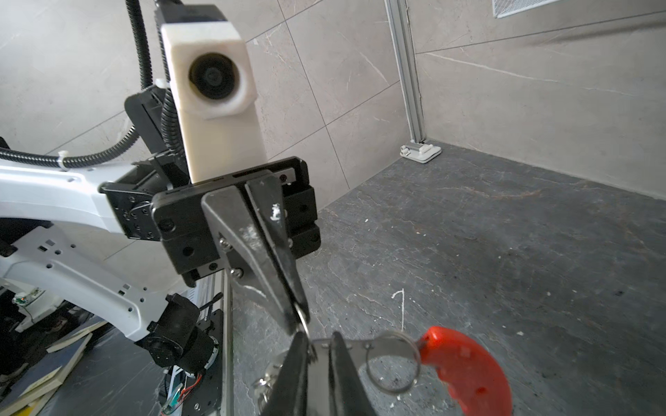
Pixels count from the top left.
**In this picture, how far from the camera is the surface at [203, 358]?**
From the viewpoint of this photo, the surface at [203, 358] is 44.0 cm away.

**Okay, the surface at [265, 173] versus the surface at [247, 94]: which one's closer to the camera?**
When the surface at [265, 173] and the surface at [247, 94] are compared by distance to the camera, the closer is the surface at [247, 94].

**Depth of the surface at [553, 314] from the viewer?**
The camera is separated from the surface at [553, 314] by 29.4 cm.

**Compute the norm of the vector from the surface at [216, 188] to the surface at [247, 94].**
As the crow flies, the surface at [216, 188] to the surface at [247, 94] is 5.4 cm.

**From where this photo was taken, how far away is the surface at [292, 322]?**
The surface at [292, 322] sits 10.1 cm from the camera.

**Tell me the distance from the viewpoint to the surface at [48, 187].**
Relative to the camera, the surface at [48, 187] sits at a depth of 22.9 cm.

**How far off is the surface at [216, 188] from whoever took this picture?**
The surface at [216, 188] appears at a camera distance of 14.0 cm.

